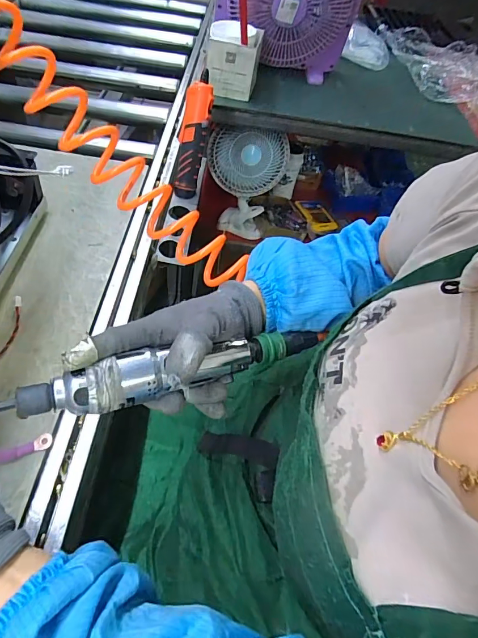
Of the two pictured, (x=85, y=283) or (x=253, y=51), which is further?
(x=253, y=51)

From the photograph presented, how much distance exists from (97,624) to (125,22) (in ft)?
4.477

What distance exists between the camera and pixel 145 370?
0.995 ft

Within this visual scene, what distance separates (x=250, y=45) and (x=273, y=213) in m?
0.514

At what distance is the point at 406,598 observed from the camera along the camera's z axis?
0.204m

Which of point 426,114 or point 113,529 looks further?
point 426,114

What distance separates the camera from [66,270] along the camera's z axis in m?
0.533

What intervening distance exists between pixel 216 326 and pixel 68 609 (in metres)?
0.191

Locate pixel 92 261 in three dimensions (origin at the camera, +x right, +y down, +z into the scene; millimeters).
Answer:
(-216, -89, 548)

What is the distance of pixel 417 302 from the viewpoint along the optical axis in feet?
0.863

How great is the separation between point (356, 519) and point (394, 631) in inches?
1.81

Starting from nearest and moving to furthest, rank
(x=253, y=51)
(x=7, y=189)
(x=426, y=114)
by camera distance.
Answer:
(x=7, y=189), (x=253, y=51), (x=426, y=114)

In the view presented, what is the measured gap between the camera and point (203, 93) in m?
0.617

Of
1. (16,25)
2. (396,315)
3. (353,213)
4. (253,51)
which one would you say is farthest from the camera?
(353,213)

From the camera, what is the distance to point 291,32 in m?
0.801

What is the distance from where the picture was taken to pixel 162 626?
25.6 centimetres

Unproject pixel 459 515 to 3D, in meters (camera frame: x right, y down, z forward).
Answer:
(0.088, 0.077, 0.181)

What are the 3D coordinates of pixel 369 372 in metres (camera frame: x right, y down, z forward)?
(0.083, 0.031, 0.271)

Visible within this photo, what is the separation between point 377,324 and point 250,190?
0.838m

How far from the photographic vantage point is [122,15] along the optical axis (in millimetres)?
1072

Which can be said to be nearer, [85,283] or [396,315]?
[396,315]

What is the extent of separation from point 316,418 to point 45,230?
19.34 inches

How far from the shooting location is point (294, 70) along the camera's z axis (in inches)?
34.62
